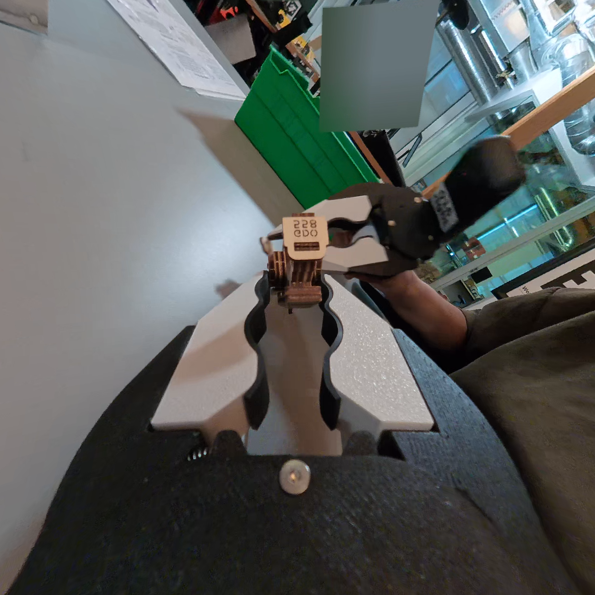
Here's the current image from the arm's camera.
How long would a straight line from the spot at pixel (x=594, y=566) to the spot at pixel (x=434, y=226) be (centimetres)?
24.4 centimetres
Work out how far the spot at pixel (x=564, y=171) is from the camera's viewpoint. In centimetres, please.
364.0 centimetres
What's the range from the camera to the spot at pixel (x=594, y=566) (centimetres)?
14.0 centimetres
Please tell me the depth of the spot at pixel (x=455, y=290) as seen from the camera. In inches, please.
167.4 inches
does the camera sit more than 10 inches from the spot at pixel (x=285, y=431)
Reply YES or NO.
NO
